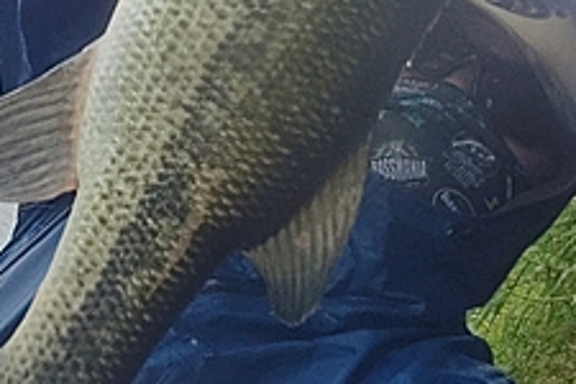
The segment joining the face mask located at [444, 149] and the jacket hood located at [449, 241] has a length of 9 cm.
